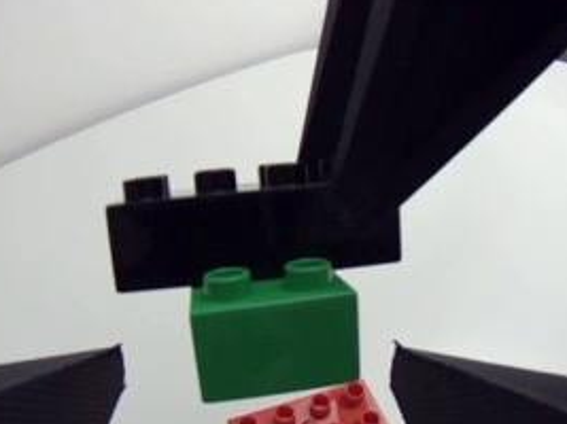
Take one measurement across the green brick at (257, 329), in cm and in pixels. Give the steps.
Real size ≈ 3.1 cm
Endpoints: (192, 338), (356, 316)
Size in the image = √((356 - 192)² + (338 - 316)²) = 165 px
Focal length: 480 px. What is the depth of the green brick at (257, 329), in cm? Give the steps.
Distance = focal length · real size / size in the image = 480 · 3.1 / 165 = 9.0 cm
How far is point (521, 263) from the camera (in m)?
0.36
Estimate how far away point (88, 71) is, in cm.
62.1
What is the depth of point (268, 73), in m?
0.75
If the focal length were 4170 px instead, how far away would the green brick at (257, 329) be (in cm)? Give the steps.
Distance = focal length · real size / size in the image = 4170 · 3.1 / 165 = 78.3 cm
